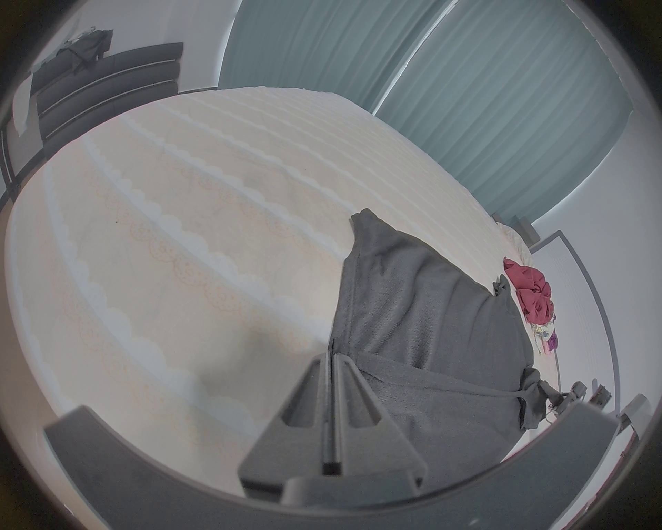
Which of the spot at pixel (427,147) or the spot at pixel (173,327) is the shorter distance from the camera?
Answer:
the spot at pixel (173,327)
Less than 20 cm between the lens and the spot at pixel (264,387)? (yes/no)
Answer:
yes
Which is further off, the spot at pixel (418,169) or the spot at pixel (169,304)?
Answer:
the spot at pixel (418,169)
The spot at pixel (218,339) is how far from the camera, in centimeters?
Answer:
9.4 cm
